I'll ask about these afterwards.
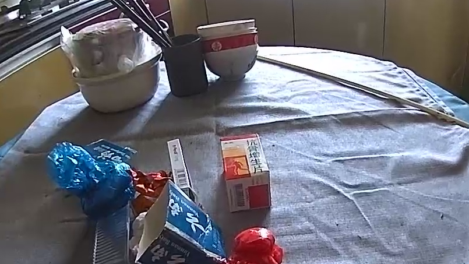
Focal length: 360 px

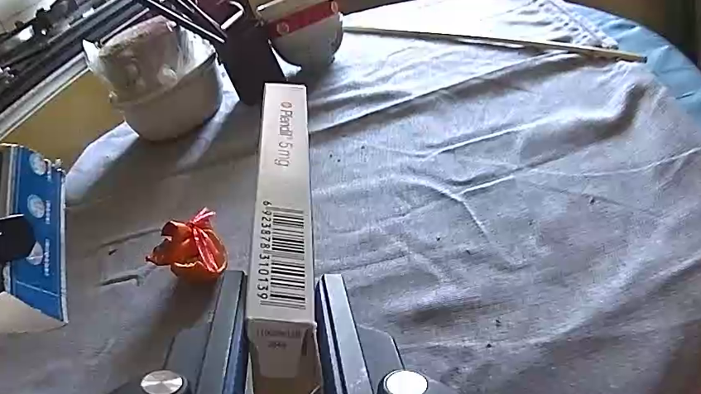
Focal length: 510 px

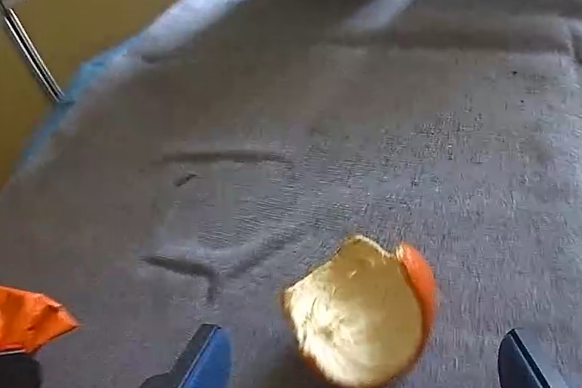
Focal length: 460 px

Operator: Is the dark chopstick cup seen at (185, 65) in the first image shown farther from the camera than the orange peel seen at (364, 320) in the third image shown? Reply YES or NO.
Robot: YES
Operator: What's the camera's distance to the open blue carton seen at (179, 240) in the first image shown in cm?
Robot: 28.7 cm
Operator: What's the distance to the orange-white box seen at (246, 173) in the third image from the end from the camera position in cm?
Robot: 37.2 cm
